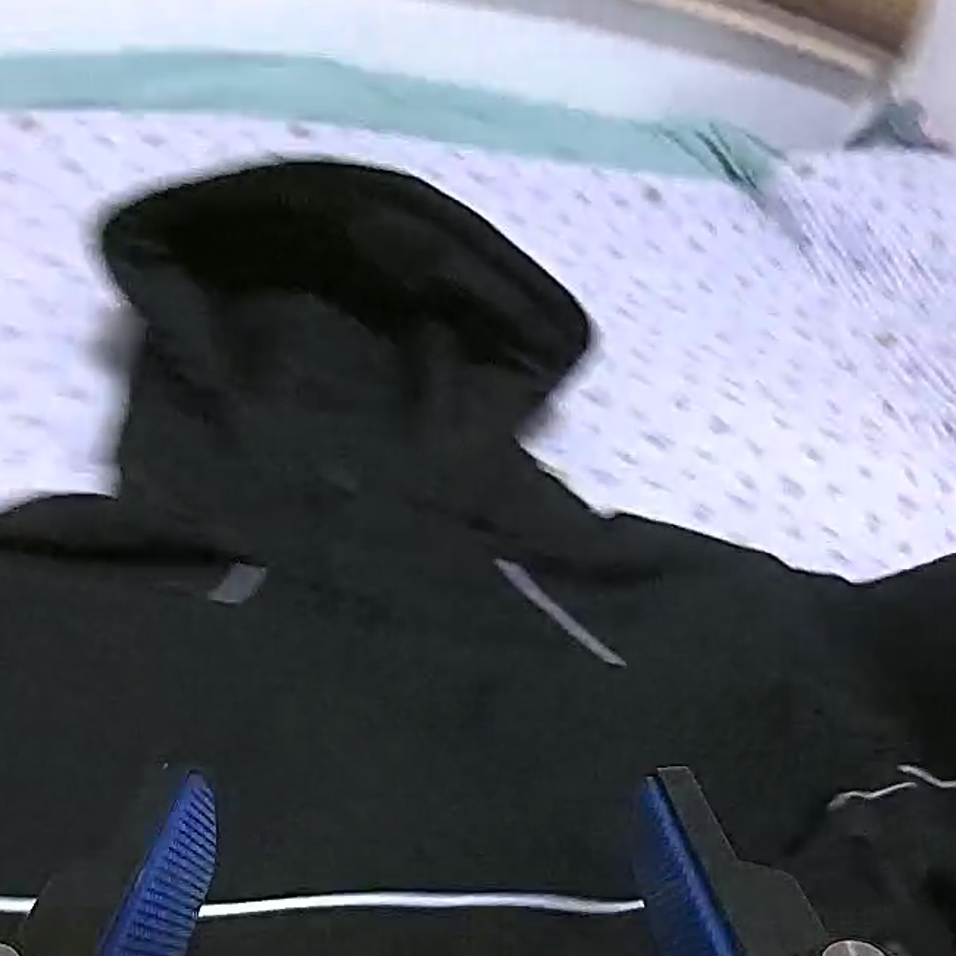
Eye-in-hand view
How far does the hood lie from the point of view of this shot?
49.6 centimetres
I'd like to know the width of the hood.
24.6 centimetres
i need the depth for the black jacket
34.8 centimetres
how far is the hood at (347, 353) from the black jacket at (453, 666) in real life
22.0 centimetres
